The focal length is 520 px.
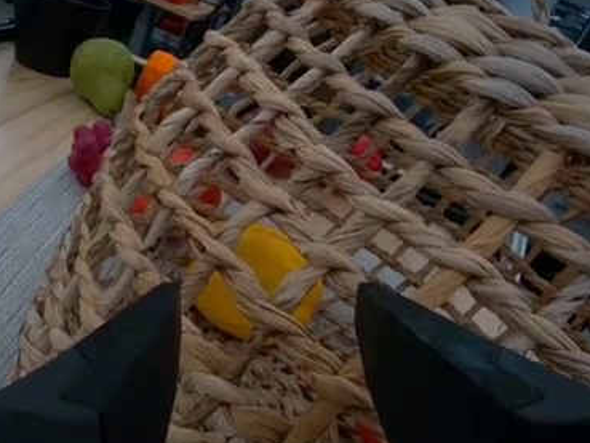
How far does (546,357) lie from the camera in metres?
0.12

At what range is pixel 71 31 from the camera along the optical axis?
0.64 meters

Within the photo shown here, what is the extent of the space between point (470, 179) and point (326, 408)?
0.07 metres

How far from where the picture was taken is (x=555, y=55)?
148 mm

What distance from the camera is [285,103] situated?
0.15 m

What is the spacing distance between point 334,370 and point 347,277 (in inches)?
0.88

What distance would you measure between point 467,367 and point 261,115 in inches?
4.02

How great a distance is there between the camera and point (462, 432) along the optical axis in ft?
0.23

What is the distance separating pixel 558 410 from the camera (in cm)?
6.2

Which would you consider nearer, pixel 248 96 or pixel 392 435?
pixel 392 435

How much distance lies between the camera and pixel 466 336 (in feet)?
0.27

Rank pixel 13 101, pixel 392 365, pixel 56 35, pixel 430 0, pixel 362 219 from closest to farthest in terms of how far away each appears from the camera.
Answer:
1. pixel 392 365
2. pixel 362 219
3. pixel 430 0
4. pixel 13 101
5. pixel 56 35

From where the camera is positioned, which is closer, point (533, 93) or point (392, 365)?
point (392, 365)

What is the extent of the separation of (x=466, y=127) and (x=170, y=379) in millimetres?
98

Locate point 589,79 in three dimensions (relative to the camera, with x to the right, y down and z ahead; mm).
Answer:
(75, -37, 143)

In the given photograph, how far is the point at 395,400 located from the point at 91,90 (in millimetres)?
596

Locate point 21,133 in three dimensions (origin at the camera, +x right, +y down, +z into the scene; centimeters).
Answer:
(-26.7, -8.6, 47.5)

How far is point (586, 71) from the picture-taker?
0.15m

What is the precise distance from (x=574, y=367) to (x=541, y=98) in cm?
6.8

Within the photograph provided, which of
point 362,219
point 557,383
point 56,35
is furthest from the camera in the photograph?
point 56,35

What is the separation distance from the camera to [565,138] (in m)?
0.14

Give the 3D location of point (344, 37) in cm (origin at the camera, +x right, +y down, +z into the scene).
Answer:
(1.6, -6.0, 17.0)

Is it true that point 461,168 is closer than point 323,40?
Yes
